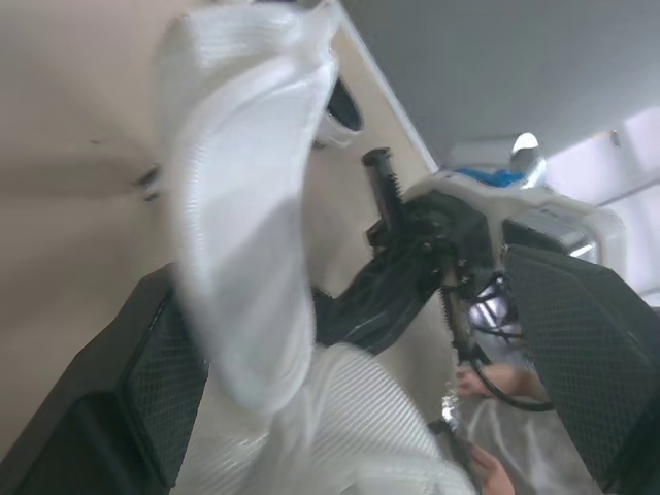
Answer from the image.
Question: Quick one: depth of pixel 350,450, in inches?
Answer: 4in

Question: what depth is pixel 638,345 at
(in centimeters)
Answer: 6cm

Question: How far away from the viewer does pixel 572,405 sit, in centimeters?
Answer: 7cm

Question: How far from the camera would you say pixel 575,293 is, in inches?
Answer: 3in

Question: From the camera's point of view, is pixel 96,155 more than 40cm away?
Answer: no

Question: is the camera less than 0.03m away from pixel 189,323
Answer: no

